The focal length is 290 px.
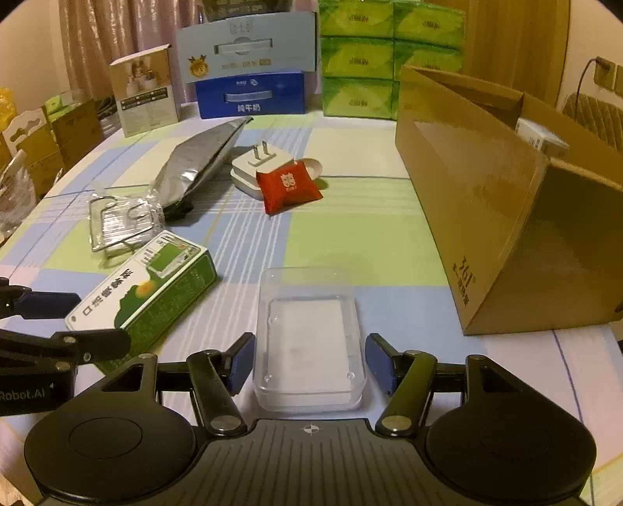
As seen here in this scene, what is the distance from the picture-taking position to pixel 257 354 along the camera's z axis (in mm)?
150

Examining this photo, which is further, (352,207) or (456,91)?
(456,91)

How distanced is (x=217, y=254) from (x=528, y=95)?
47.6 centimetres

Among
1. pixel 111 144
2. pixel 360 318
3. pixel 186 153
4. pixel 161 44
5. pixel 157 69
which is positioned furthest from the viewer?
pixel 161 44

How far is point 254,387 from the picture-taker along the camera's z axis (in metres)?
0.135

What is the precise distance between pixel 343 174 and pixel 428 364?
287 mm

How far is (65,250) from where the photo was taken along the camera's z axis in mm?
251

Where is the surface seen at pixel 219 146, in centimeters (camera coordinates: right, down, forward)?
(-10.6, -14.3, 30.4)

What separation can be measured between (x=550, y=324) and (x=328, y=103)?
49.3 centimetres

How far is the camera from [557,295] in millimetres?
139

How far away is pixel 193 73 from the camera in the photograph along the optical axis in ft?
1.464

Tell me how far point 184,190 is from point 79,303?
5.96 inches

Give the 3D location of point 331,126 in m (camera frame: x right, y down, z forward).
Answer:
(0.035, -0.243, 0.453)

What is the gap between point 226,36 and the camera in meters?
0.392

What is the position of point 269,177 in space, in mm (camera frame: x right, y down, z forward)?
(-41, -89, 270)

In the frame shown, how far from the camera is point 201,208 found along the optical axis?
0.958ft

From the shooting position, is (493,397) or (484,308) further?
(484,308)

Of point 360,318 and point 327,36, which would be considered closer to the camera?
point 360,318

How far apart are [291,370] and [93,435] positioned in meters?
0.110

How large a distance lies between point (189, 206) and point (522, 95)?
48.9cm

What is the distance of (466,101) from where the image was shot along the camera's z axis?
0.150 meters

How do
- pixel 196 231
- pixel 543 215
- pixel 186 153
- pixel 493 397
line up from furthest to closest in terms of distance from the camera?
pixel 186 153 → pixel 196 231 → pixel 543 215 → pixel 493 397

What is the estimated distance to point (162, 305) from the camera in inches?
6.84
